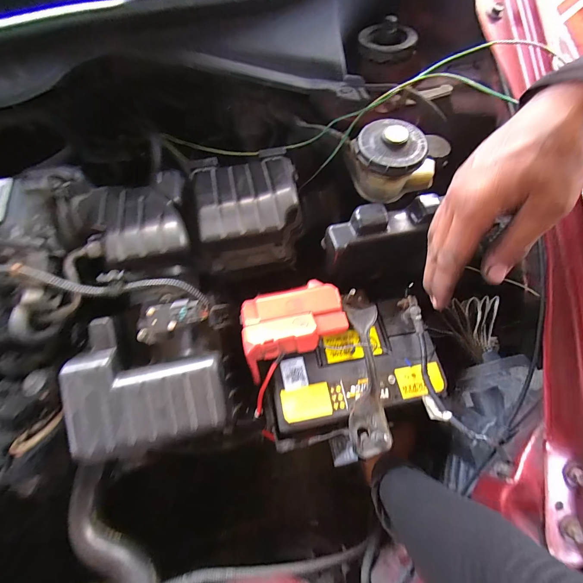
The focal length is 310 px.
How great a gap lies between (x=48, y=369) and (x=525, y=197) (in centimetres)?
46.8

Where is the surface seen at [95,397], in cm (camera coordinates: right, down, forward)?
(-19.0, 10.3, 29.6)

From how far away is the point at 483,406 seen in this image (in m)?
0.33

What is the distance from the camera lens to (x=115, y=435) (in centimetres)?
29.6

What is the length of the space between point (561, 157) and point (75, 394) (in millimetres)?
437

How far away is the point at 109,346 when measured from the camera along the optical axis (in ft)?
1.04

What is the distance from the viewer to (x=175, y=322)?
30.9cm

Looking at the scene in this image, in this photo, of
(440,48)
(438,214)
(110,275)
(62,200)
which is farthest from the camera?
(440,48)

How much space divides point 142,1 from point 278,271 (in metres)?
0.31

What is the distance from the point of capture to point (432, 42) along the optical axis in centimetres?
47.4

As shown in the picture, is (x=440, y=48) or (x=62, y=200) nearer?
(x=62, y=200)

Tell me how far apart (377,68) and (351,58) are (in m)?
0.04

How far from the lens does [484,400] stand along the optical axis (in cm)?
33.0

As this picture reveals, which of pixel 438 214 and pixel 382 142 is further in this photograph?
pixel 382 142

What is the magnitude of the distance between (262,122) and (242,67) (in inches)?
3.37

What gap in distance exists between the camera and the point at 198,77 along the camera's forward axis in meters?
0.39

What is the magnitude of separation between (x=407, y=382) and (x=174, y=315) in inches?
10.19

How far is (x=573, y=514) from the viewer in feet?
0.80

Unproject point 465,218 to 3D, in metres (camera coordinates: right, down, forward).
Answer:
(0.126, -0.053, 0.222)

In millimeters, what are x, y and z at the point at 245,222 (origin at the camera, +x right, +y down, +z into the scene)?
(-48, -72, 321)

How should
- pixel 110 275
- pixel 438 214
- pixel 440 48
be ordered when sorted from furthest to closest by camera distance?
pixel 440 48 > pixel 110 275 > pixel 438 214

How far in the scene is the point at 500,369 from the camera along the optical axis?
0.36m
